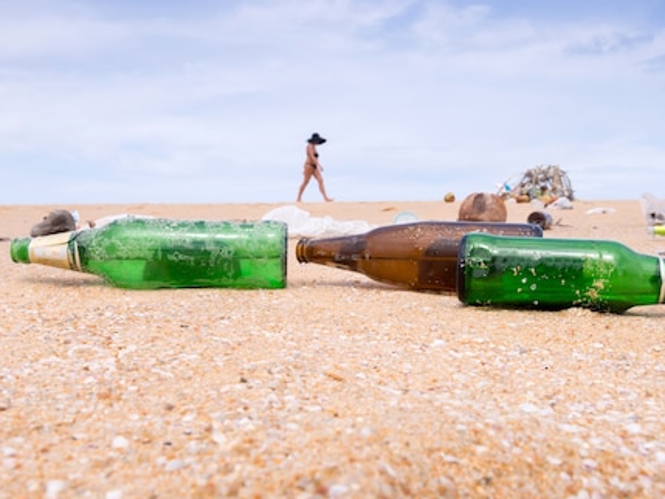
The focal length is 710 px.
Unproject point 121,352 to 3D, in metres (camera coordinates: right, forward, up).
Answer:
(-0.48, 1.67, -0.24)

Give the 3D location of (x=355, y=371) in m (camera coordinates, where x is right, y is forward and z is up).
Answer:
(0.05, 1.52, -0.26)

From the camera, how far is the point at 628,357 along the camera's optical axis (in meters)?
1.69

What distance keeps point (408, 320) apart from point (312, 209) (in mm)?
9240

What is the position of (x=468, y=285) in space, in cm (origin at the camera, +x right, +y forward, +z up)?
(43, 222, -12)

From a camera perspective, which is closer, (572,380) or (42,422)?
(42,422)

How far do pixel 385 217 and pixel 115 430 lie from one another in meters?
8.04

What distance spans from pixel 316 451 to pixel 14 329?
1.20 metres

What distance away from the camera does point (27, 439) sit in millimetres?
1180

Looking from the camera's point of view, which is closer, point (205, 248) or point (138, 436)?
point (138, 436)

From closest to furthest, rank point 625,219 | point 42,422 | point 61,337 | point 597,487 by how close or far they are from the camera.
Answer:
point 597,487, point 42,422, point 61,337, point 625,219

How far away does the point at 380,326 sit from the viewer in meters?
2.02

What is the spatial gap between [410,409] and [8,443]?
2.15 ft

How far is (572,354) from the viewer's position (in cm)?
171

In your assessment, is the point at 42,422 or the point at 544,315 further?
the point at 544,315

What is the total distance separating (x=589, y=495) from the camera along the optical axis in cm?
100

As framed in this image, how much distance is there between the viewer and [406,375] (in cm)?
150

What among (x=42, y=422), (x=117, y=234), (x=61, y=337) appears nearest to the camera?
(x=42, y=422)

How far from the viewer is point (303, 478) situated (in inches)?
39.3

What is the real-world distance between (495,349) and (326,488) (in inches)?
34.5

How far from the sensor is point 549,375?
1.53m

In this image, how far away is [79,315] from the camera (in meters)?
2.10

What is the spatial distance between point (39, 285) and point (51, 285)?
5cm
